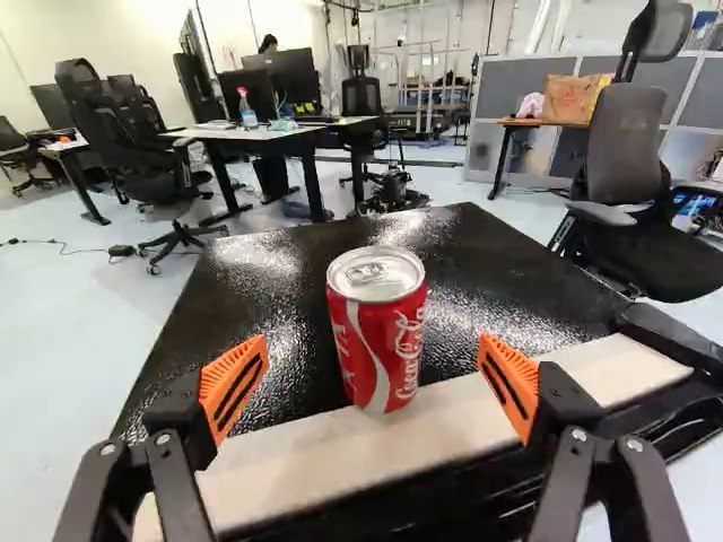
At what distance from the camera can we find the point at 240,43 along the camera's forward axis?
496.7cm

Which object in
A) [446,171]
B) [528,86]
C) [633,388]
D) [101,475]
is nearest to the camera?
[101,475]

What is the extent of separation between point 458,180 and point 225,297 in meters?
3.624

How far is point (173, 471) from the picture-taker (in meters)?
0.092

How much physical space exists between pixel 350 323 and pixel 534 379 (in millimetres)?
95

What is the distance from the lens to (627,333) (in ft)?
0.761

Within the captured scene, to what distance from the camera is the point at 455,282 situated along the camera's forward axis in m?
0.309

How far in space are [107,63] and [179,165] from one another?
4.748m

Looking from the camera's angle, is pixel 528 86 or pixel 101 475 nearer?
pixel 101 475

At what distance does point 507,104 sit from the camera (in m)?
2.697

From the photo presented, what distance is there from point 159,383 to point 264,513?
136 millimetres

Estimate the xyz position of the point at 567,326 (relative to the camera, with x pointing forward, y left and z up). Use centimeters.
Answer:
(24.6, -17.8, -4.0)

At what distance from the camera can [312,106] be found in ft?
6.421

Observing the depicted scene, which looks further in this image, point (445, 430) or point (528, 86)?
point (528, 86)

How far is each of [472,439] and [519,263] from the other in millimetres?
239

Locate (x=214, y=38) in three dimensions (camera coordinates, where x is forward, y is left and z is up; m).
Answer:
(4.708, 2.860, 4.397)

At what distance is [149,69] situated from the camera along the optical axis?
441.3cm

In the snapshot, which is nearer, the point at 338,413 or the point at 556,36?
the point at 338,413

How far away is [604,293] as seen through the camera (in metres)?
0.283

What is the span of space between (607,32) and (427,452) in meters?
8.011

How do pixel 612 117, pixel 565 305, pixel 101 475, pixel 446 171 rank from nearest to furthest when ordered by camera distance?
1. pixel 101 475
2. pixel 565 305
3. pixel 612 117
4. pixel 446 171

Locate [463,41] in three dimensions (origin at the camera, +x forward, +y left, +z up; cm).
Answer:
(525.3, -179.6, 480.2)

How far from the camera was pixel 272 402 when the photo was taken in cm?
19.6
